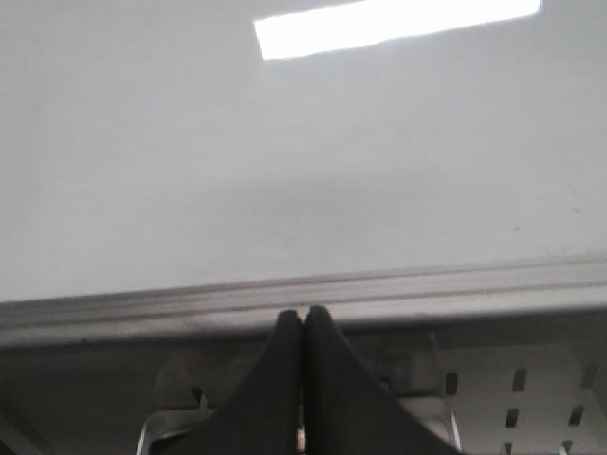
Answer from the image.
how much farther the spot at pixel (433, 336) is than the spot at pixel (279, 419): 0.105 m
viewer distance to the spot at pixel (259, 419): 0.070 m
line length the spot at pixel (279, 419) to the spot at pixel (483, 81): 0.163 m
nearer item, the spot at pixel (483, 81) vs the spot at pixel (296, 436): The spot at pixel (296, 436)
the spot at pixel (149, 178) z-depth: 0.203 m
